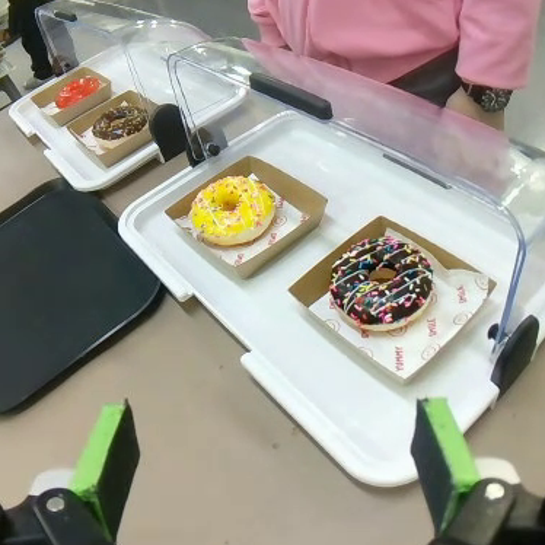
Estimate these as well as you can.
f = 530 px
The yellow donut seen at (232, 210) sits 566 mm from the camera.
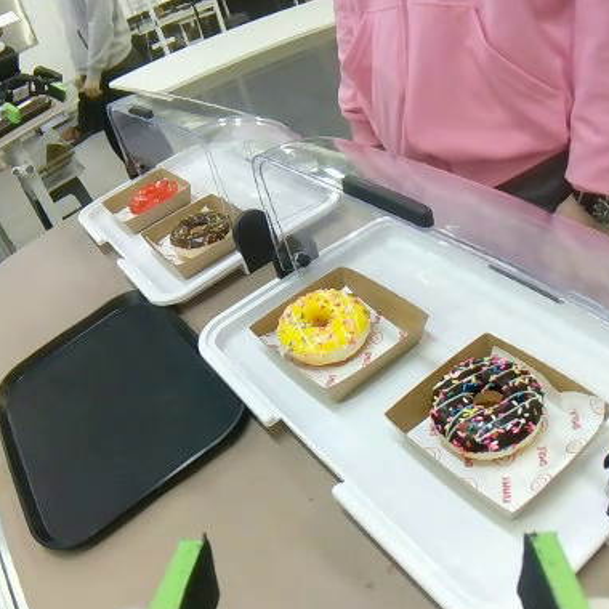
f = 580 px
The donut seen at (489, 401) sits 445 mm from the camera.
